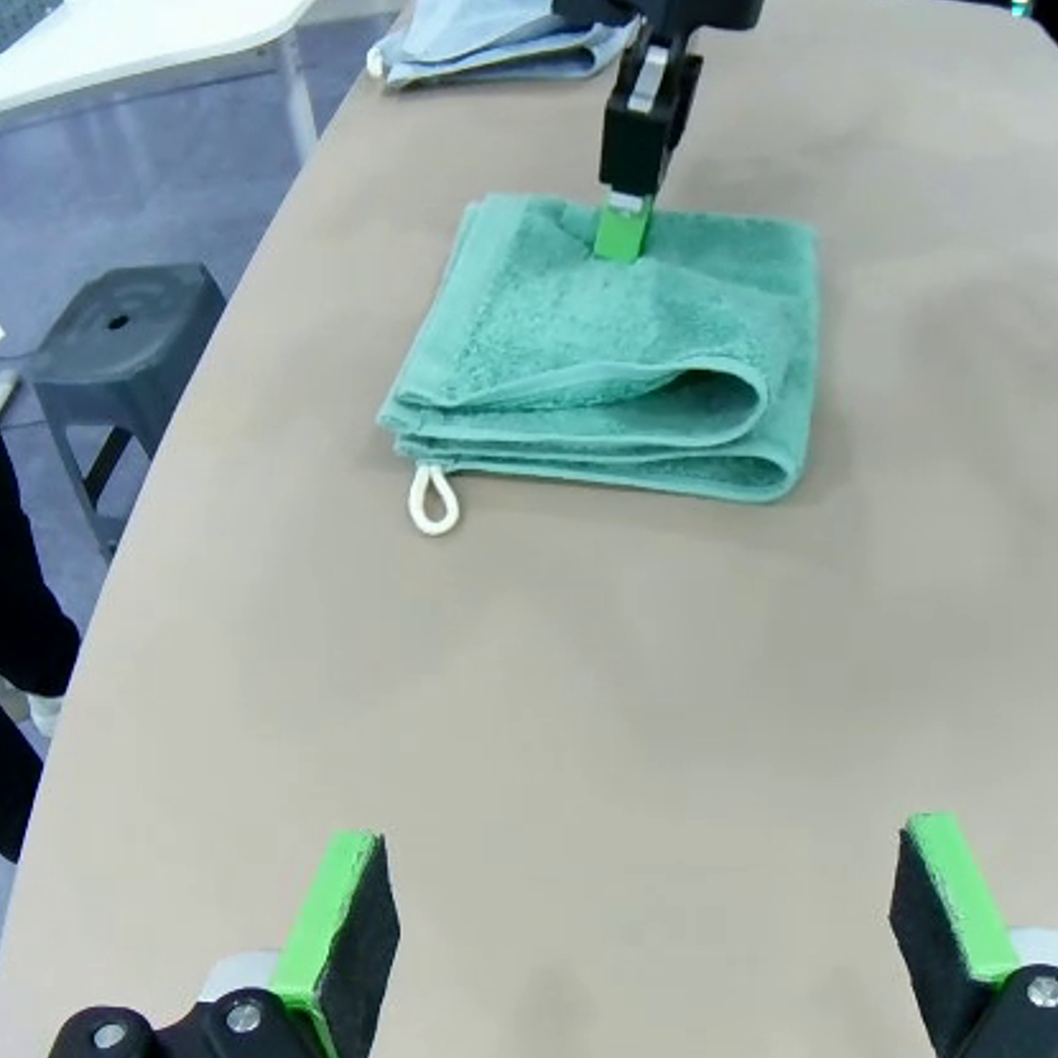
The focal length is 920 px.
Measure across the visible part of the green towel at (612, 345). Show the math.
True size ≈ 17.5 cm
Endpoints: (423, 326), (816, 366)
Size in the image = √((816 − 423)² + (366 − 326)²) = 395 px
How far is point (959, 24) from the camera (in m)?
0.692
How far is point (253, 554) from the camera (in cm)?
35.6
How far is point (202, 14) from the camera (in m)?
0.773
